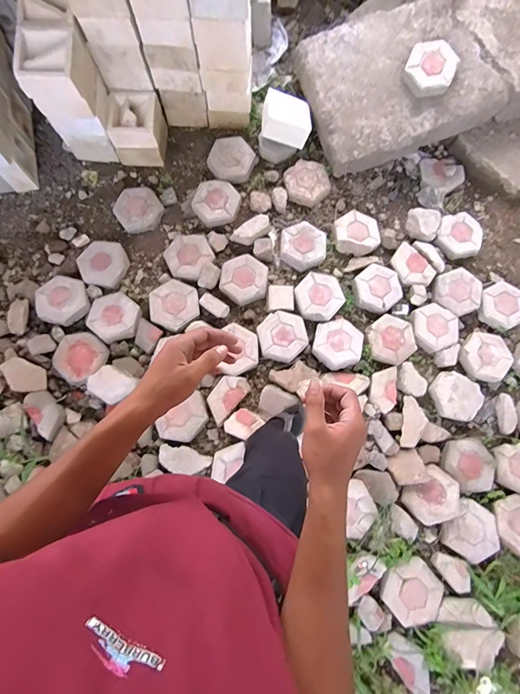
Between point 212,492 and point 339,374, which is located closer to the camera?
point 212,492

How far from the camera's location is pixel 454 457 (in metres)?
1.436

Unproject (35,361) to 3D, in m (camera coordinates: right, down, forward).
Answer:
(-0.898, 0.056, 1.459)

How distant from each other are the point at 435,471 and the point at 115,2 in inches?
81.25

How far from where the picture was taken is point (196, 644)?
21.9 cm

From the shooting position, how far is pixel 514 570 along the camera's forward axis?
51.14 inches

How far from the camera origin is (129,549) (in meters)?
0.294

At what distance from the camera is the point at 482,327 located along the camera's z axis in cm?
163.8

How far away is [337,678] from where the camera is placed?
35.3 centimetres

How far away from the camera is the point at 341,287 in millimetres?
1623

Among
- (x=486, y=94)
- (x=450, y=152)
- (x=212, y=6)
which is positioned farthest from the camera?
(x=450, y=152)

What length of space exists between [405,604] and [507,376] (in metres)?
0.993

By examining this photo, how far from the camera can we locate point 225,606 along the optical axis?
0.264 metres

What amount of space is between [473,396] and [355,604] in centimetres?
91.6

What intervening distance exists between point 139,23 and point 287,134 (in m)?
0.693

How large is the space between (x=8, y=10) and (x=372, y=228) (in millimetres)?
1814

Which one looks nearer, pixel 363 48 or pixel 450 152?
pixel 363 48

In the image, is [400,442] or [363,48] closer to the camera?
[400,442]

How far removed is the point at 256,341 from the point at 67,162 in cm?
128.2

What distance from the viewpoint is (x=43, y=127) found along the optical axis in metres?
1.757

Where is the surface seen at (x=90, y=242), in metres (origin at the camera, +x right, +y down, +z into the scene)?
(-0.758, -0.467, 1.630)

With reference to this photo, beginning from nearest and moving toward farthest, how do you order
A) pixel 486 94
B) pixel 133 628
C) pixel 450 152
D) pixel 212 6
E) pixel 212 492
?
pixel 133 628 < pixel 212 492 < pixel 212 6 < pixel 486 94 < pixel 450 152

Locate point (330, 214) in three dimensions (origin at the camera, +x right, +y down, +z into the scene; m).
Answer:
(0.332, -0.623, 1.712)
